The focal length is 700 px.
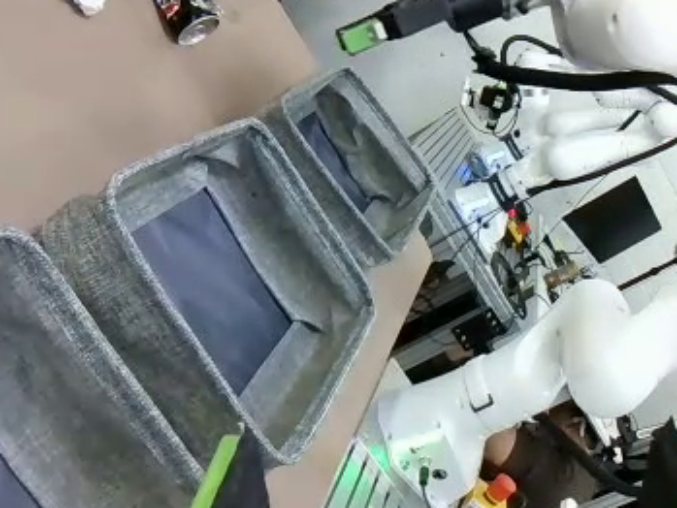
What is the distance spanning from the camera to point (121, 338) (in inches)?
16.87

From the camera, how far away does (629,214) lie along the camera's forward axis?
2724 millimetres

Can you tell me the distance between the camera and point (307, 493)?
57.5 centimetres

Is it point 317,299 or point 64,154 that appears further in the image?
point 317,299

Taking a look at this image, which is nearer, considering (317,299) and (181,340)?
(181,340)

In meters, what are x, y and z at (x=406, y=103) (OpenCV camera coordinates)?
(0.350, -0.795, 3.649)

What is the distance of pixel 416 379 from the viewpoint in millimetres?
2496

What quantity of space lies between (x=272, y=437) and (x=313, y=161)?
31.9cm

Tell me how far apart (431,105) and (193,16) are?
9.844 feet

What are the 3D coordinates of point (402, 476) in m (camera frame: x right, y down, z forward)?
(0.088, 0.319, 0.975)

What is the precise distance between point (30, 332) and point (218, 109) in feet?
1.51

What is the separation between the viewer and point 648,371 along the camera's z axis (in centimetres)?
80.8

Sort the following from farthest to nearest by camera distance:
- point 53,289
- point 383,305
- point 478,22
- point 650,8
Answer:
point 383,305 > point 478,22 > point 650,8 > point 53,289

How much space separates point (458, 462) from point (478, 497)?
106 mm

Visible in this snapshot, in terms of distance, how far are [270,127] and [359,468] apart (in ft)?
1.59

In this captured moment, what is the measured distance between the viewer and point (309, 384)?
59.6 cm

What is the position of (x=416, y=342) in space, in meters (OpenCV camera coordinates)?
(0.241, 0.277, 2.185)

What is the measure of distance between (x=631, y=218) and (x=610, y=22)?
232.4 cm

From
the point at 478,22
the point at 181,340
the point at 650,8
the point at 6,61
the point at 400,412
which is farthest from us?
the point at 400,412

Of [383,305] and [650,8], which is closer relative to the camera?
[650,8]

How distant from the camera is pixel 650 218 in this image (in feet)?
8.96

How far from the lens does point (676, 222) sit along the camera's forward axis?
332.8cm

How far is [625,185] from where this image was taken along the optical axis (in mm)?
2652
